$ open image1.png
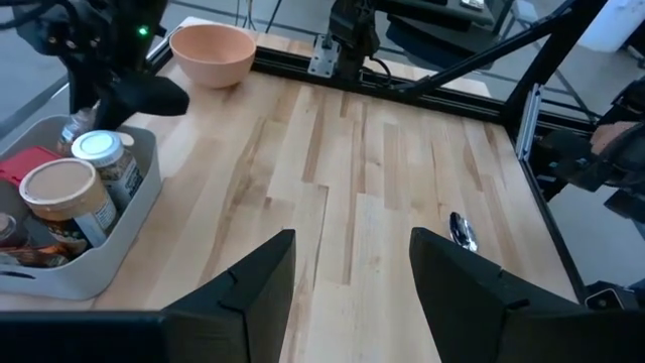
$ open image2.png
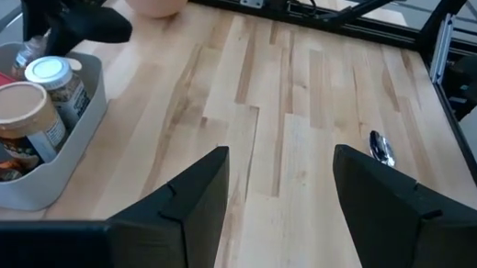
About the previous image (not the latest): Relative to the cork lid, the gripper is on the right.
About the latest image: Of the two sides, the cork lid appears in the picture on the left.
